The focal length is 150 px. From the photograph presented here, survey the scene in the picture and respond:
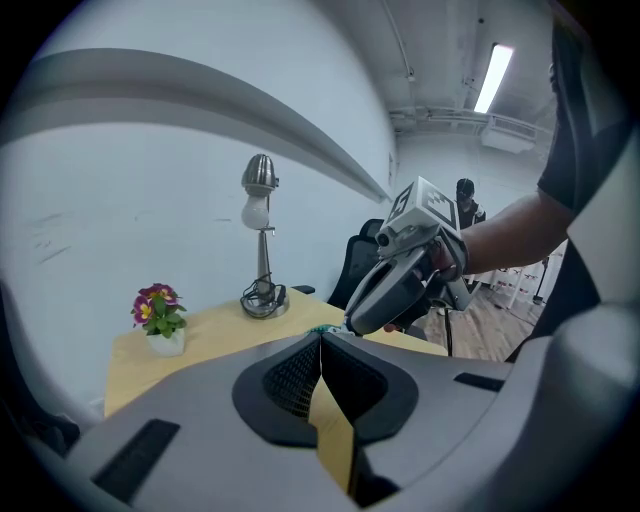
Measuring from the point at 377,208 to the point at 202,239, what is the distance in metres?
2.617

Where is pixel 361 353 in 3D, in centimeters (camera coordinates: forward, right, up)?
(7.0, 2.2, -5.1)

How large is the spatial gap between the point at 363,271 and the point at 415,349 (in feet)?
2.152

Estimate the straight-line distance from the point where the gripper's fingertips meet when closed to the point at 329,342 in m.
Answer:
0.017

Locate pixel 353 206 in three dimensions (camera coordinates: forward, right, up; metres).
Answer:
(1.606, 0.378, 0.574)

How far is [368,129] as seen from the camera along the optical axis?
128.0cm

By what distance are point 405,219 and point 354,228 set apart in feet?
5.356

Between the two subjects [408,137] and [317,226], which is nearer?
[317,226]

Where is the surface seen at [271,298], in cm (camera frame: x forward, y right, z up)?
(43.6, -14.5, -12.3)

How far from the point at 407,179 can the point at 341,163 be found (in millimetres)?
2511

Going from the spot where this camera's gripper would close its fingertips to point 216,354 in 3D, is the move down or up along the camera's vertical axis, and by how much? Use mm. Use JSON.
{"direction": "down", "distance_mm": 151}

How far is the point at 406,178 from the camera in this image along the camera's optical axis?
279.7 centimetres

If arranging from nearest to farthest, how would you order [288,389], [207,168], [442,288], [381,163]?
[288,389], [442,288], [207,168], [381,163]

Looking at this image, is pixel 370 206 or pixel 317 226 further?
pixel 370 206

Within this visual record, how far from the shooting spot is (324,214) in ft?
3.764

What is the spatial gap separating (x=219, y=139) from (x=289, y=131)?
0.409 meters

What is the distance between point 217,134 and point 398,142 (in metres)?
3.799

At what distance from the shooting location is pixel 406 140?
2.578 metres

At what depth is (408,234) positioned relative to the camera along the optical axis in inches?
6.15

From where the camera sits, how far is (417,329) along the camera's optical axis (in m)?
0.496

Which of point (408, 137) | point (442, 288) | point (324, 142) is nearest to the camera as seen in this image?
point (442, 288)

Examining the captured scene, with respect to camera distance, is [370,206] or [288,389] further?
[370,206]

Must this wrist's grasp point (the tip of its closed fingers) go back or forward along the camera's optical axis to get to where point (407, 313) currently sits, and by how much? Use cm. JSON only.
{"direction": "forward", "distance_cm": 5.6}

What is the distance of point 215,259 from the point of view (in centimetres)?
54.0

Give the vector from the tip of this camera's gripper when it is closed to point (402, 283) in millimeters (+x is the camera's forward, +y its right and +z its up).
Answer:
(14, 67, 30)

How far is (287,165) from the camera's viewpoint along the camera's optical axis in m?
0.752

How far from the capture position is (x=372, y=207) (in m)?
2.231
